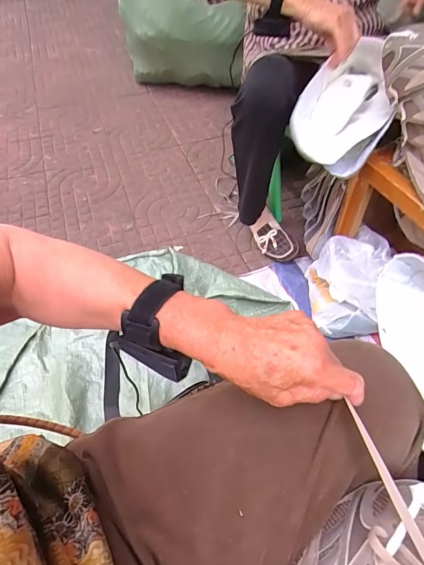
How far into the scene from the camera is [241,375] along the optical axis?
11.58 inches

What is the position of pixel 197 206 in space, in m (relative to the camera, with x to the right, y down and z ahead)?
(-0.046, -0.236, 1.161)

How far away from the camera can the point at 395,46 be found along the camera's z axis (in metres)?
0.597

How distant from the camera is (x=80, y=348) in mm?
854

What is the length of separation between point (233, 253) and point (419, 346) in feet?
2.096

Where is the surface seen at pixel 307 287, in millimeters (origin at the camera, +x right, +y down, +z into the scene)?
(234, 12, 911)

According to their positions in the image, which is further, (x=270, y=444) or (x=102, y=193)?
(x=102, y=193)

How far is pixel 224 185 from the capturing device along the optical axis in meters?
1.185

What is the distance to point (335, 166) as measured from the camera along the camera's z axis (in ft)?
2.331

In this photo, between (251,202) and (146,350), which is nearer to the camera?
(146,350)

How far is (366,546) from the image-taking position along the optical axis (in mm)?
307

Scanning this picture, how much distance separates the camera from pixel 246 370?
29.1 cm

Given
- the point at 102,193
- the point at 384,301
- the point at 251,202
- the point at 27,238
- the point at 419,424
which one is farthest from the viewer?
the point at 102,193

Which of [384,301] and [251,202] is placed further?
[251,202]

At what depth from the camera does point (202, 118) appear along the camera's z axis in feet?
4.724

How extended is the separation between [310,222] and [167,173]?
551mm

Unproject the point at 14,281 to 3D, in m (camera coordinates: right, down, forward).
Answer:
(-0.160, -0.001, 0.303)

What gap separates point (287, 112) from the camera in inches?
27.47

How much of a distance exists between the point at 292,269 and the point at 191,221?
0.346 m

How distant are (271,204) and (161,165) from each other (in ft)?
1.412

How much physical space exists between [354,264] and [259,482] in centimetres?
57.6

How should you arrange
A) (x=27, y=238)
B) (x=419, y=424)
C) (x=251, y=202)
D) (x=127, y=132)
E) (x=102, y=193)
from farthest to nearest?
(x=127, y=132) → (x=102, y=193) → (x=251, y=202) → (x=419, y=424) → (x=27, y=238)

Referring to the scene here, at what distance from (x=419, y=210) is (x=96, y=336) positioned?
71.4 cm
